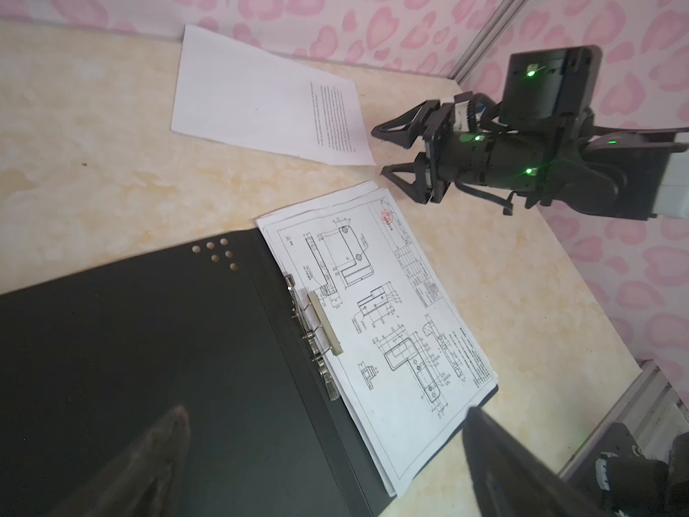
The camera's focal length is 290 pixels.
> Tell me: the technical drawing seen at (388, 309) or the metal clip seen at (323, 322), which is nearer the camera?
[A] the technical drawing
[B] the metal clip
[B] the metal clip
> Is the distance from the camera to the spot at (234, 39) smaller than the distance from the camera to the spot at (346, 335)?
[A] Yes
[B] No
[B] No
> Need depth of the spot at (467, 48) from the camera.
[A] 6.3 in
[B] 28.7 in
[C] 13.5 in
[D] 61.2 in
[B] 28.7 in
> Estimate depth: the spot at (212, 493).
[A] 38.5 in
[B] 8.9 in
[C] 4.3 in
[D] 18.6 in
[B] 8.9 in
